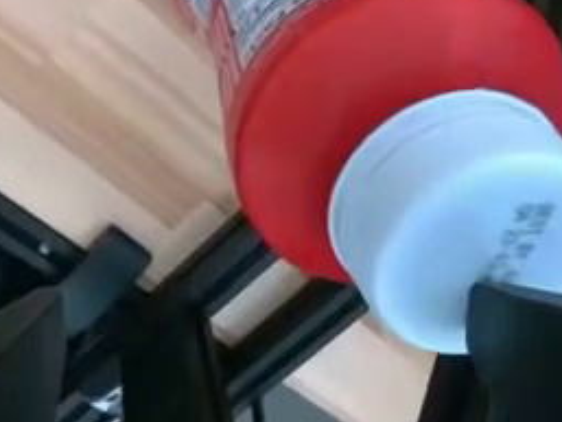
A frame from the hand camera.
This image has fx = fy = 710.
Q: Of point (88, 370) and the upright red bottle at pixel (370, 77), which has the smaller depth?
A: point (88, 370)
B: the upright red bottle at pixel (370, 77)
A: B
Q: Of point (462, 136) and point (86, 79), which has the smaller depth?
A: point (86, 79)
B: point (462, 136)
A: B
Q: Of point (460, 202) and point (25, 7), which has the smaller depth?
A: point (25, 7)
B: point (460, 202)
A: B
